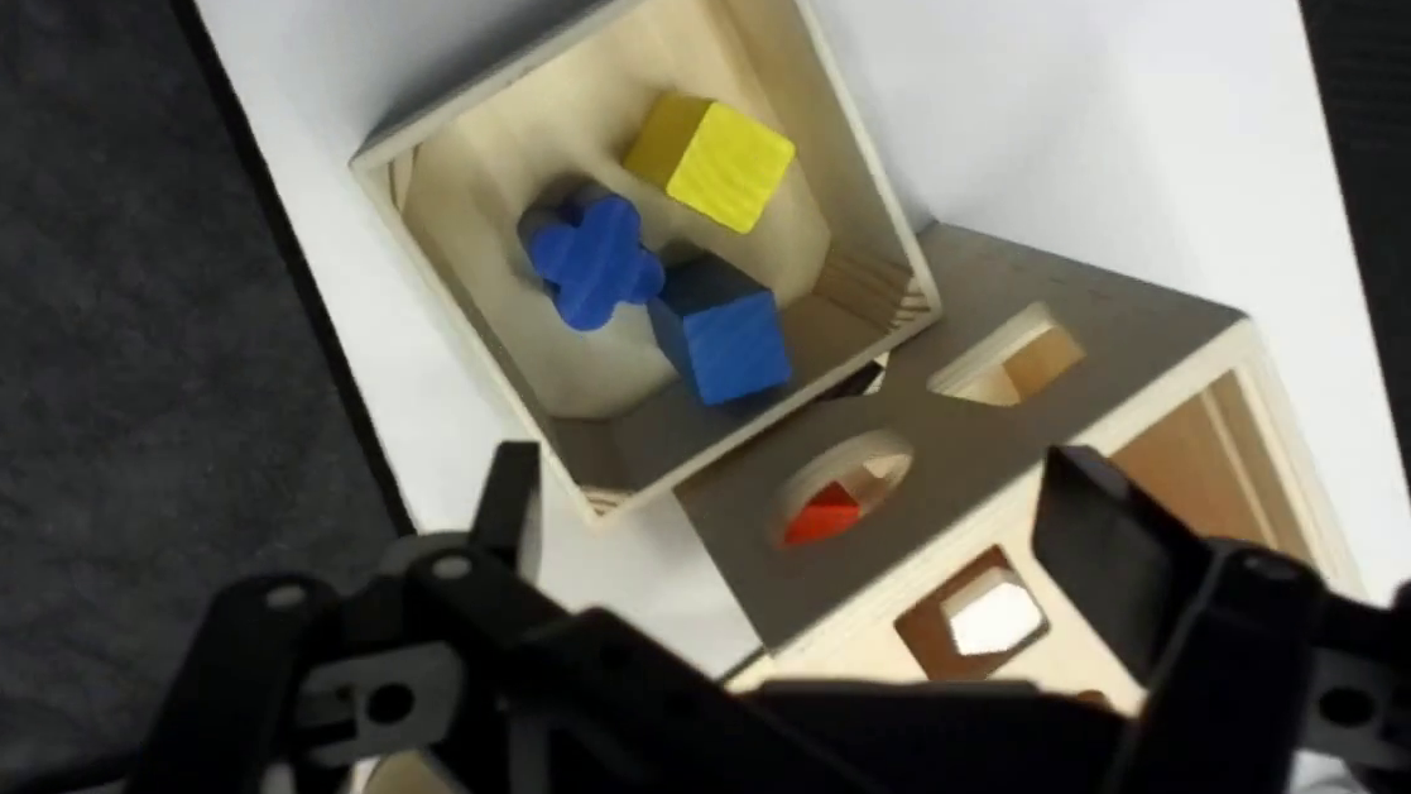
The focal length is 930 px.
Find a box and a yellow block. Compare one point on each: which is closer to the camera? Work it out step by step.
Box: pixel (706, 33), depth: about 30.7 cm
Yellow block: pixel (711, 156), depth: about 26.2 cm
Compare the depths: 26.2 < 30.7
Closer: yellow block
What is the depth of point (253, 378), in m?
0.314
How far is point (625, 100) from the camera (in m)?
0.309
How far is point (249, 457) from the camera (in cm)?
32.3
